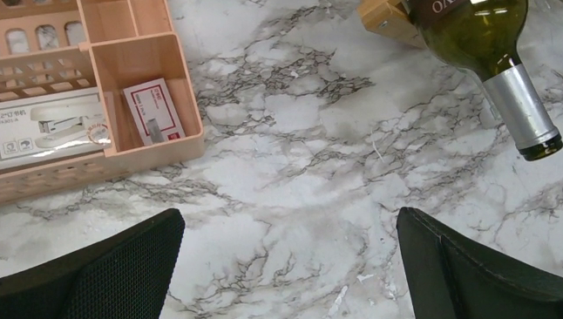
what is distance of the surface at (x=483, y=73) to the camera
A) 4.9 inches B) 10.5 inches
B
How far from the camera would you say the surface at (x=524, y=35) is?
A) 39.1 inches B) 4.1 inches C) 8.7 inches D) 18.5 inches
D
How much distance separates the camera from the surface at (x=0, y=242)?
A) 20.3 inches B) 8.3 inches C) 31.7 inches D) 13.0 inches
D
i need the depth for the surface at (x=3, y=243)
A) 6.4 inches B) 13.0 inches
B
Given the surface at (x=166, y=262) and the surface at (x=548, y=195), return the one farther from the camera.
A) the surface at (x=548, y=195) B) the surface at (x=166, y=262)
A
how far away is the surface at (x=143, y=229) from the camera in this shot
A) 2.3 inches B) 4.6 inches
B
